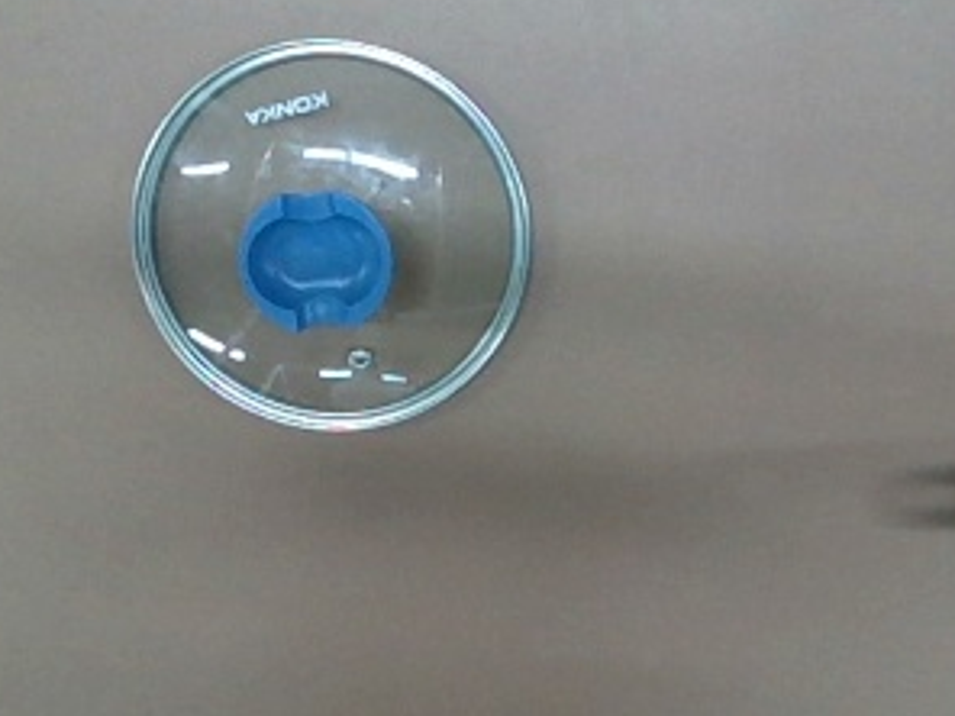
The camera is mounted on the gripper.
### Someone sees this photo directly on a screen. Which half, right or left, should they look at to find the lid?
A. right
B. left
B

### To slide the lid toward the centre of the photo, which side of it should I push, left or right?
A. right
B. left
B

